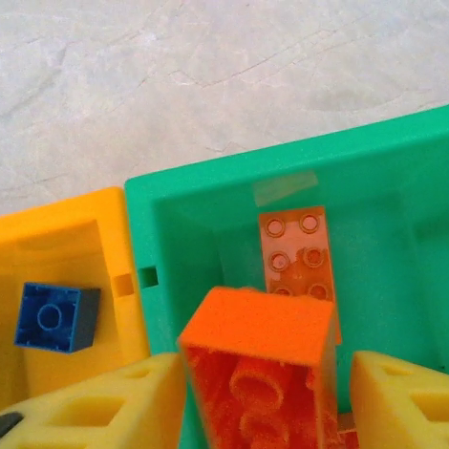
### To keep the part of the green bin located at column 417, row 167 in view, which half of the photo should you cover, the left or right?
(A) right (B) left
(B)

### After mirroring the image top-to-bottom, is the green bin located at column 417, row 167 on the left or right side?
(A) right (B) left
(A)

